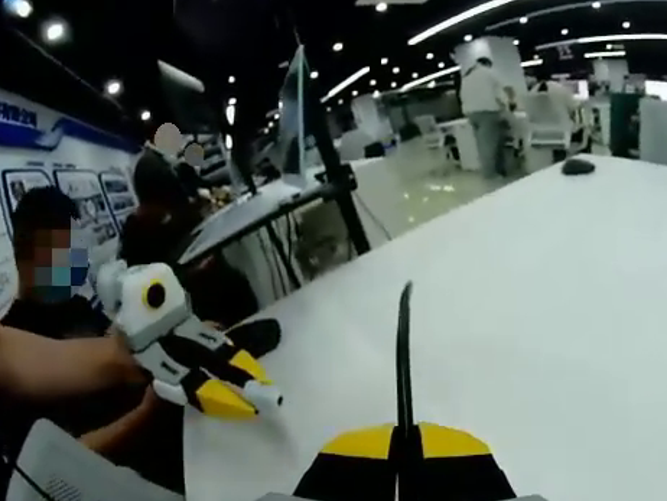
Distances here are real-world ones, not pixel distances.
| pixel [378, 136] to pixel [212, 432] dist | 226 inches |
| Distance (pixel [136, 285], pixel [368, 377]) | 9 inches |
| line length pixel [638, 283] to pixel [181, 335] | 19 inches |
